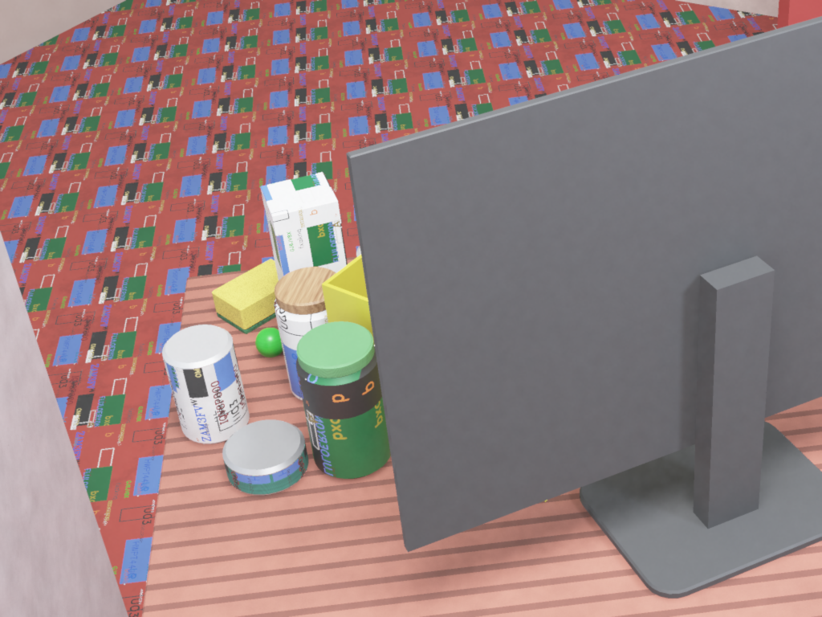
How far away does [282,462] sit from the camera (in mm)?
1321

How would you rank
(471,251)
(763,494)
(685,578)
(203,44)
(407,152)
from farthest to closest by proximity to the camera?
(203,44) > (763,494) > (685,578) > (471,251) > (407,152)

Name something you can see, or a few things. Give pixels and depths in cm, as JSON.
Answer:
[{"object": "jar", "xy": [343, 399], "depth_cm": 127.5}, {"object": "monitor", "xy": [610, 308], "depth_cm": 106.8}]

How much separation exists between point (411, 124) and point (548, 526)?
2.544 meters

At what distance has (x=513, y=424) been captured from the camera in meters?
1.093

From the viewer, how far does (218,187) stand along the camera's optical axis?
11.519ft

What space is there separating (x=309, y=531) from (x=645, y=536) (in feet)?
1.061

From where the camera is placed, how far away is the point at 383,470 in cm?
134.8

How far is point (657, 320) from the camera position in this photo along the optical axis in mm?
1095

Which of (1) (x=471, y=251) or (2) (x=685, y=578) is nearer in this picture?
(1) (x=471, y=251)

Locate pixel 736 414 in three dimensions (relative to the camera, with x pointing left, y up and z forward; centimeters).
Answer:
(-28.5, -9.3, 115.5)

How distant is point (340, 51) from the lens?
4.149 metres

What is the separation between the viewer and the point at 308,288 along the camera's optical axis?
138.7 centimetres

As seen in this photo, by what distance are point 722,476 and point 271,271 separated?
642 mm

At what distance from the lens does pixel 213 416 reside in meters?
1.384

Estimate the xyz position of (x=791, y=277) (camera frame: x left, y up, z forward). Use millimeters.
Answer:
(-326, 27, 1132)

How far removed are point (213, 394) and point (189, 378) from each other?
3.1cm

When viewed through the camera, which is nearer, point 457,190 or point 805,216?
point 457,190
